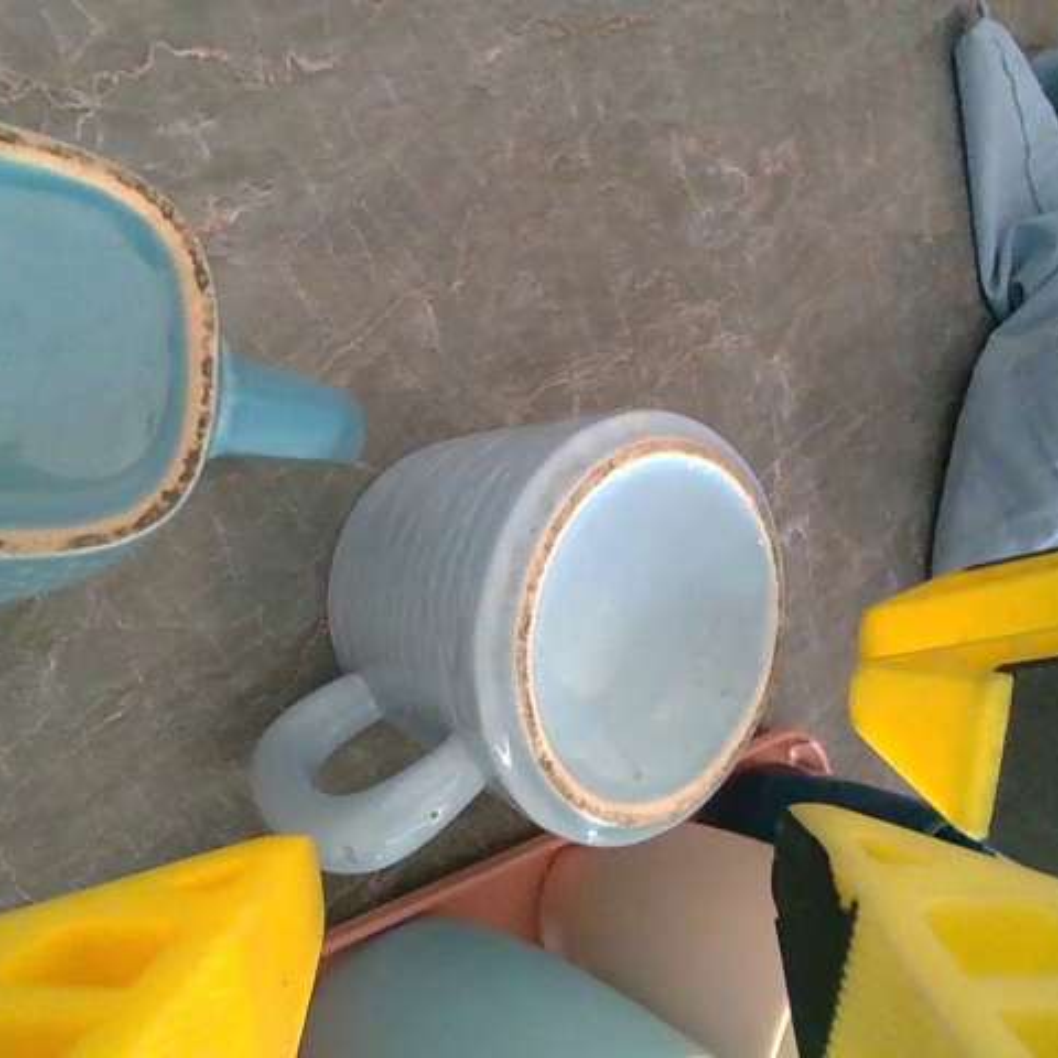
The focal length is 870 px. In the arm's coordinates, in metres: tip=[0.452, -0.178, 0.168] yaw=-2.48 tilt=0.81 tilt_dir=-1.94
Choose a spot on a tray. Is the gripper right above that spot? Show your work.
Tray: pixel (470, 891)
Going straight down, the gripper lands at: (129, 650)
Error right in the image ≈ 0.095 m
Error up in the image ≈ -0.089 m
Image right, in the arm's axes = (cos(yaw), sin(yaw)) = (cos(-2.48), sin(-2.48)) = (-0.789, -0.614)
Image up, in the arm's axes = (-sin(yaw), cos(yaw)) = (0.614, -0.789)
Move = error right · image right + error up · image up = 0.095 · (-0.789, -0.614) + (-0.089) · (0.614, -0.789) = (-0.130, 0.012) m
Goal = tip + move = (0.452, -0.178) + (-0.130, 0.012) = (0.322, -0.166) m
Length of the move = √((-0.130)² + 0.012²) = 0.131 m
Lined up (within 0.02 m)? 0.131 ≥ 0.02, so no
